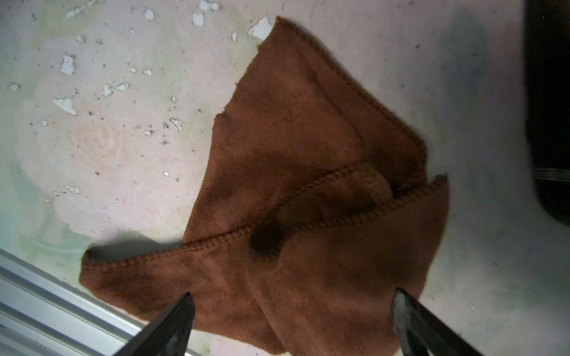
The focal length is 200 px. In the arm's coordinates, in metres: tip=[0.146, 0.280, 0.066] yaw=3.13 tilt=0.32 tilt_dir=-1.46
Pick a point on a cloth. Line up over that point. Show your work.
Cloth: pixel (308, 185)
Going straight down, the gripper lands at: (291, 246)
Offset right in the picture ≈ 0.011 m
Offset up in the picture ≈ 0.044 m
Picture right, in the arm's axes = (cos(yaw), sin(yaw)) = (cos(3.13), sin(3.13)) = (-1.000, 0.012)
Picture up, in the arm's axes = (-sin(yaw), cos(yaw)) = (-0.012, -1.000)
Move = offset right * picture right + offset up * picture up = 0.011 * (-1.000, 0.012) + 0.044 * (-0.012, -1.000) = (-0.012, -0.044) m
Goal = tip + move = (0.146, 0.280) + (-0.012, -0.044) = (0.134, 0.236) m
Length of the move = sqrt((-0.012)^2 + (-0.044)^2) = 0.046 m
Already lined up (within 0.02 m)? 0.046 >= 0.02, so no
